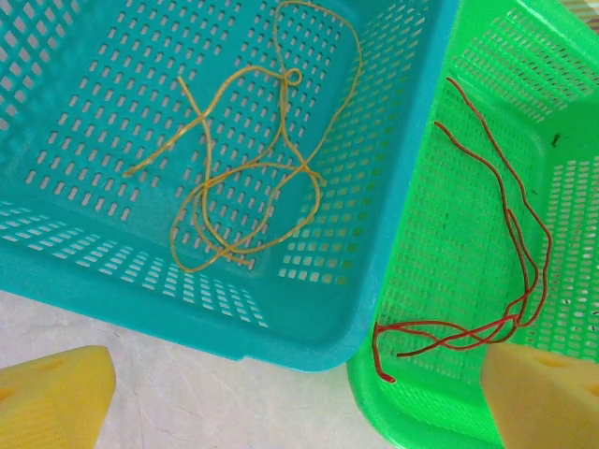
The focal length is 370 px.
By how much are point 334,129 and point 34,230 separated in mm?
229

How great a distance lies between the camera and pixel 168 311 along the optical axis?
16.6 cm

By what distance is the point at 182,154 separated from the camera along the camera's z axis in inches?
10.98

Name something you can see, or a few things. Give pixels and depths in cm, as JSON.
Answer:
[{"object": "teal basket", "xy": [281, 337], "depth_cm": 18.5}, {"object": "green basket", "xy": [440, 243], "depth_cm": 35.6}]

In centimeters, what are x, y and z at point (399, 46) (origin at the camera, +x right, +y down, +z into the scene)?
(8.1, -13.9, 28.2)

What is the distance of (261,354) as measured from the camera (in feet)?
0.587

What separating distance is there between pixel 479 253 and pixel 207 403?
0.293 m

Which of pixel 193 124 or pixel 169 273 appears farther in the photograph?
pixel 193 124

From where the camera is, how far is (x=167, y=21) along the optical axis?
28.6 centimetres

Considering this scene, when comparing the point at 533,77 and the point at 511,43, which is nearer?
the point at 511,43

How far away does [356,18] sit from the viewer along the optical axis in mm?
347

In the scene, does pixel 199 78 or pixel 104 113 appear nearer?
pixel 104 113

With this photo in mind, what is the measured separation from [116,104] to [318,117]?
162 mm

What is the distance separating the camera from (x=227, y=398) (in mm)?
272

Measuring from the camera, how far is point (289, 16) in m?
0.326

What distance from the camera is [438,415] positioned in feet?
0.863

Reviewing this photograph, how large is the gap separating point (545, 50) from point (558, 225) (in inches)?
7.16

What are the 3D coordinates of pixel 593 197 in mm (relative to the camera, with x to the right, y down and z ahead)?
(314, -29, 381)
